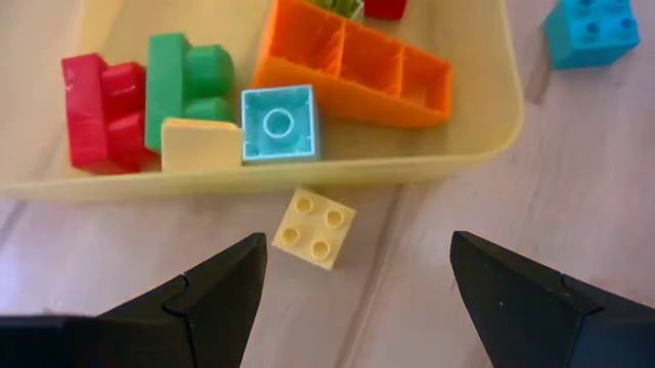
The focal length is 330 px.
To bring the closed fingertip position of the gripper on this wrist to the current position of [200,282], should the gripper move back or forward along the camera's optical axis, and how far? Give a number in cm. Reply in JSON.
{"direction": "back", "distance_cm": 4.0}

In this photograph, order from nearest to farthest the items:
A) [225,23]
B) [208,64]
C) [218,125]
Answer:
[218,125], [208,64], [225,23]

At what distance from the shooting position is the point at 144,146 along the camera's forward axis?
0.176 metres

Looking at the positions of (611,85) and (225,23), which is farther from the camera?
(225,23)

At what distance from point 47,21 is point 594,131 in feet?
1.163

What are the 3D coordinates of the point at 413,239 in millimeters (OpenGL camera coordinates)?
(44, -28, -175)

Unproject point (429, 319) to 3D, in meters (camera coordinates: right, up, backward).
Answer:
(0.050, -0.067, -0.167)

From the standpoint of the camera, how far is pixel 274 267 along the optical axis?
0.179 metres

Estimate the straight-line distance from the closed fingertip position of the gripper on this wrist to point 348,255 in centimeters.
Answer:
6.9

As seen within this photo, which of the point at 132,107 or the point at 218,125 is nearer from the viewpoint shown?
the point at 218,125

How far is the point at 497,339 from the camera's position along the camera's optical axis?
0.082 meters

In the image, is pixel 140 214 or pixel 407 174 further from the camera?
pixel 140 214

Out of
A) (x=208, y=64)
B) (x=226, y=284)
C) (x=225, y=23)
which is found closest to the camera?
(x=226, y=284)

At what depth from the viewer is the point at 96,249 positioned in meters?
0.191

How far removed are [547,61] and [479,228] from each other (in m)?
0.106

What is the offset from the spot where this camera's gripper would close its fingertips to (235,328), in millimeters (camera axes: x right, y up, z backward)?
(-33, -16, 29)

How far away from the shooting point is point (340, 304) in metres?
0.172

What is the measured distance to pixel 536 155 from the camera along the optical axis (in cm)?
17.8

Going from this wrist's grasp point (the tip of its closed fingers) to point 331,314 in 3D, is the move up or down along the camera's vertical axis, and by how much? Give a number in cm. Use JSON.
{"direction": "down", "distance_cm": 4.7}

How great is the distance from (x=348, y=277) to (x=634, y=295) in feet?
0.457

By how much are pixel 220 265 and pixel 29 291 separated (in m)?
0.190

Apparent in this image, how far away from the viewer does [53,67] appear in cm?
22.1

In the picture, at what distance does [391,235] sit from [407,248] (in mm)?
11

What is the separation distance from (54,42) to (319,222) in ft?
0.745

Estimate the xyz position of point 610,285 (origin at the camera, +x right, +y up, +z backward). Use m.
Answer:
(0.138, -0.049, -0.161)

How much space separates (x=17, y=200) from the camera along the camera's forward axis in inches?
7.98

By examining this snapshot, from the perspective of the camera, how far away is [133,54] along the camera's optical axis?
0.712 ft
